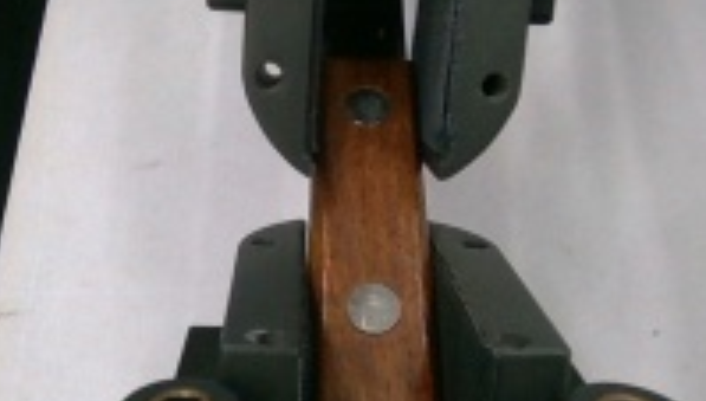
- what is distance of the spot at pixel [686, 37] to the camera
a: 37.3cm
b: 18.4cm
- b
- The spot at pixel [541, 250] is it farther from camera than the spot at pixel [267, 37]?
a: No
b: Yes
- b
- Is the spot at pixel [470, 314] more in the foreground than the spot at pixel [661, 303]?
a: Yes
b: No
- a
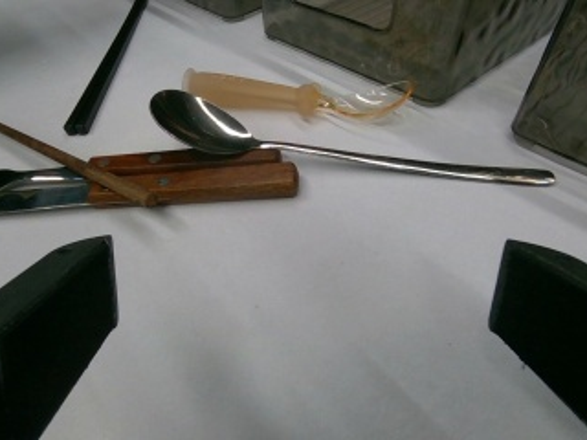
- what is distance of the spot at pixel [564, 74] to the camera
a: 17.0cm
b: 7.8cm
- a
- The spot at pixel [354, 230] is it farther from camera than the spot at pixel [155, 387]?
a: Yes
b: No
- a
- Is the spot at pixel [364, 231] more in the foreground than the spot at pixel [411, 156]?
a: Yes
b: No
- a
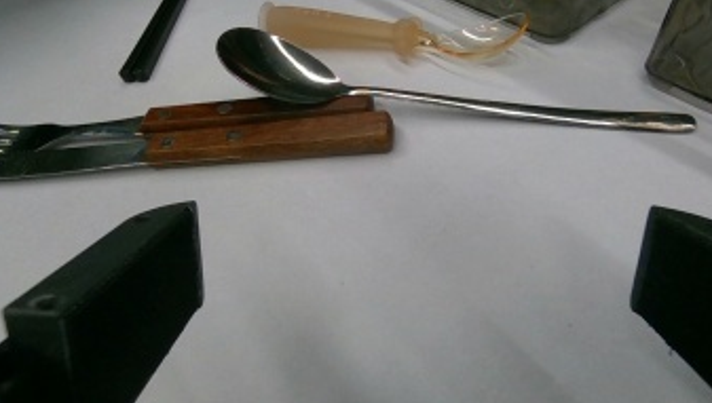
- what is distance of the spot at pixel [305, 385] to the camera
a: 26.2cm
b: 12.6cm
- b
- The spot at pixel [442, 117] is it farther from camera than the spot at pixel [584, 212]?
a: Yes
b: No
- a
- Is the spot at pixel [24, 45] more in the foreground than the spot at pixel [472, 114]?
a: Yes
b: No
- b
